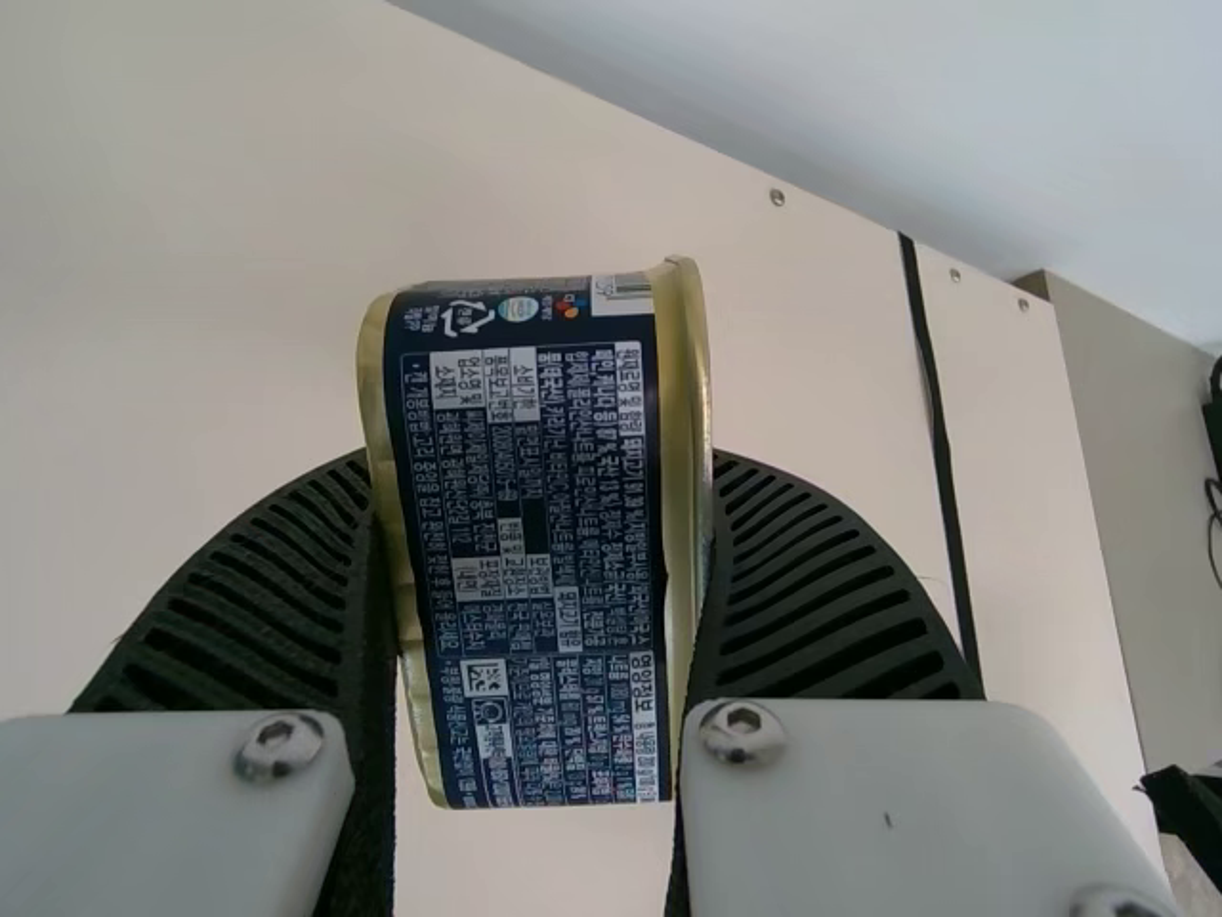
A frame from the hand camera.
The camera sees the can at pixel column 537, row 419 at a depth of 10.6 centimetres.
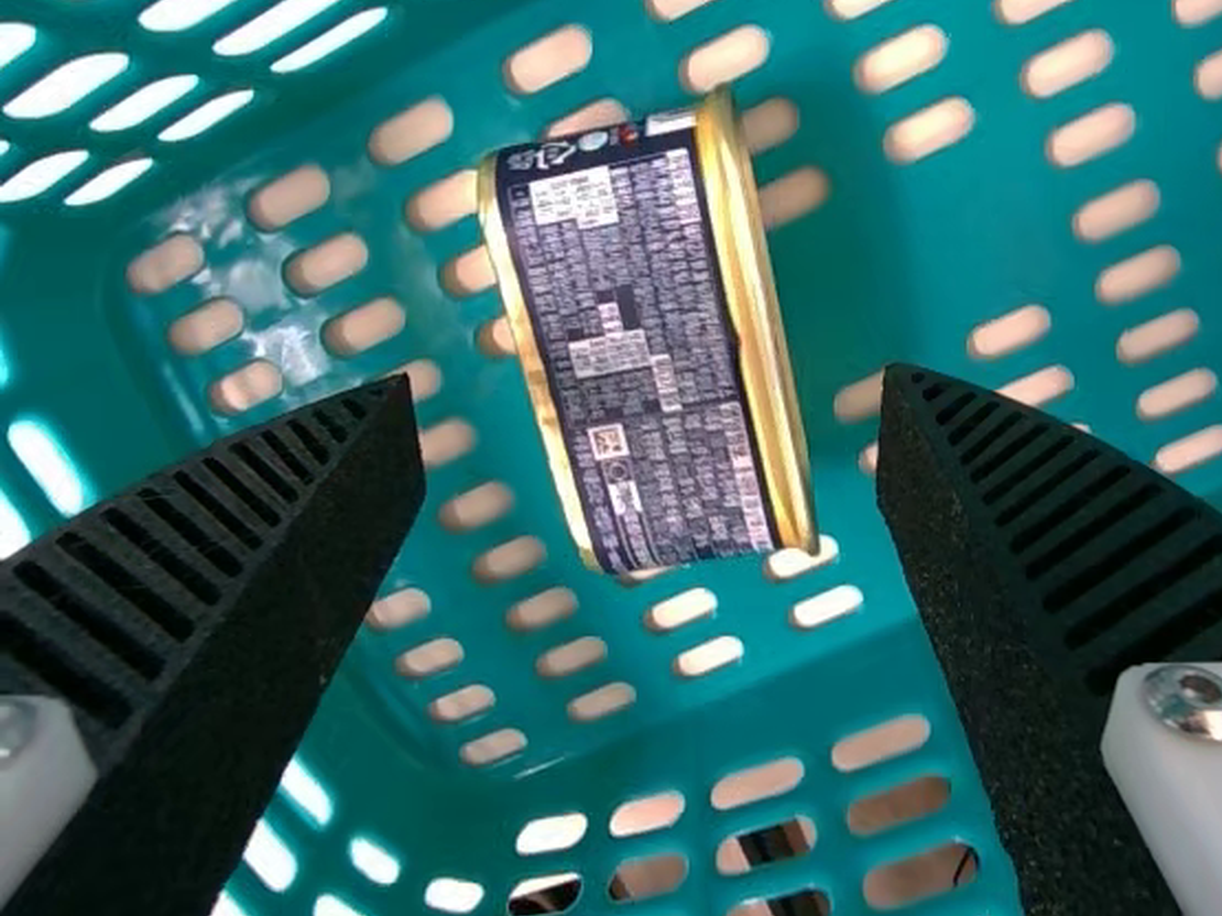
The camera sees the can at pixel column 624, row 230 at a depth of 16.0 centimetres.
